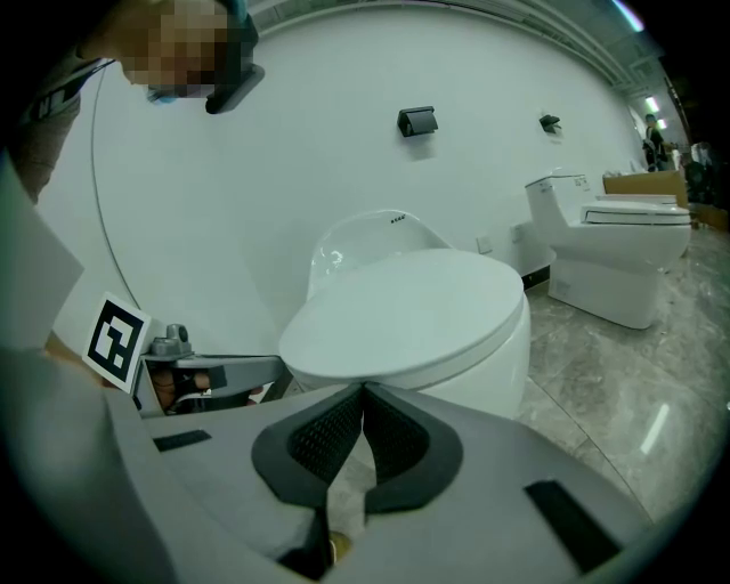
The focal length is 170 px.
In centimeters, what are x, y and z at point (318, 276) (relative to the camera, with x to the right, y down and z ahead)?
(-14.3, -4.8, 51.0)

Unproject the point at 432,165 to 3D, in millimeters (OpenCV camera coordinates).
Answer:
(333, -629, 710)

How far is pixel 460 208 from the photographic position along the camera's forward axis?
75.6cm

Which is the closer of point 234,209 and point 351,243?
point 351,243

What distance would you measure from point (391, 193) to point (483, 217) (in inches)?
19.56

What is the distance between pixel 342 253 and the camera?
54.0cm

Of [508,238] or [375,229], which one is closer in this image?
[375,229]

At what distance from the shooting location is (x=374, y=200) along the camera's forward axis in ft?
2.519

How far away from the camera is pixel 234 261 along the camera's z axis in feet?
2.622

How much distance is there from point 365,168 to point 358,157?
0.066 metres

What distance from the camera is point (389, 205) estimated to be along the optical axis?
77.2 cm

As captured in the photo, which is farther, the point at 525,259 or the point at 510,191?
the point at 525,259

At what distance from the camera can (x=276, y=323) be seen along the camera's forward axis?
94.5 cm

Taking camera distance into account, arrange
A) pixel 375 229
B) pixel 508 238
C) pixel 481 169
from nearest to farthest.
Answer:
pixel 375 229 < pixel 481 169 < pixel 508 238

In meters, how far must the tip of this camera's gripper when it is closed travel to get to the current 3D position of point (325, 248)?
0.488

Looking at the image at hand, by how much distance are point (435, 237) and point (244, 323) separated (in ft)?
3.099

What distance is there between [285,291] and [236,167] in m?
0.802

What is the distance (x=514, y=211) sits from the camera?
28.92 inches

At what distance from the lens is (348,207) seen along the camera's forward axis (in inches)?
30.70

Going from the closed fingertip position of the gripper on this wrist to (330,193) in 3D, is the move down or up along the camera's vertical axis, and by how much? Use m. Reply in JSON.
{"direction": "up", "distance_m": 0.538}

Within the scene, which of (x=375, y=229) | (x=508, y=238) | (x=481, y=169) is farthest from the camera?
(x=508, y=238)

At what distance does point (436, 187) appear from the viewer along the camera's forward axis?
0.738 m

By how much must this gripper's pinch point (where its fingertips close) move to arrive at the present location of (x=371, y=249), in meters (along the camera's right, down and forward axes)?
(0.025, -0.190, 0.430)

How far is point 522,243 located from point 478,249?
12.78 inches

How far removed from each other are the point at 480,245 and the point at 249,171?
1.331 m

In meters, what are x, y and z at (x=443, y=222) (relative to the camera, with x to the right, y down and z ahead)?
(0.385, -0.346, 0.780)

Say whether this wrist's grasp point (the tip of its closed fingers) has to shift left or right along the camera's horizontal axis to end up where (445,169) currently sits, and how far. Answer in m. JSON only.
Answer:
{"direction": "right", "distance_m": 0.407}
